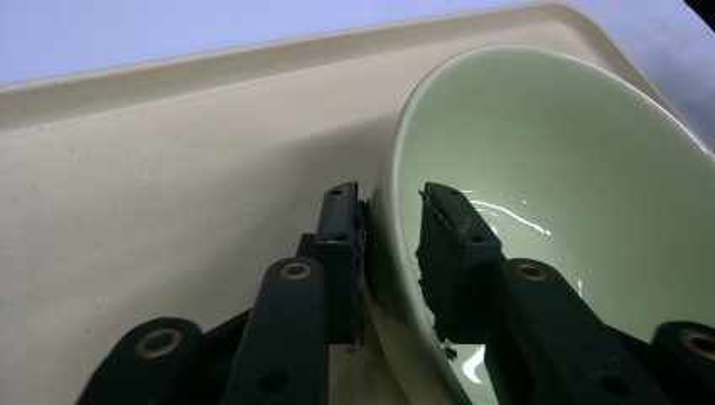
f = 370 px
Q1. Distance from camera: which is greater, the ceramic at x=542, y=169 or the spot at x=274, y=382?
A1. The ceramic at x=542, y=169.

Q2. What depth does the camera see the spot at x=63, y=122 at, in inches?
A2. Approximately 4.7in.

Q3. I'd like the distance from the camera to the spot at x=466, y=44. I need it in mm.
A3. Looks like 209mm.

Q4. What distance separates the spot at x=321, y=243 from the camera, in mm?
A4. Its depth is about 76mm.

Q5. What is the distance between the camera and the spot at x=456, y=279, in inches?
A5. Depth: 2.9in.

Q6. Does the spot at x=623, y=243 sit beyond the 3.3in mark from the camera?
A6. Yes

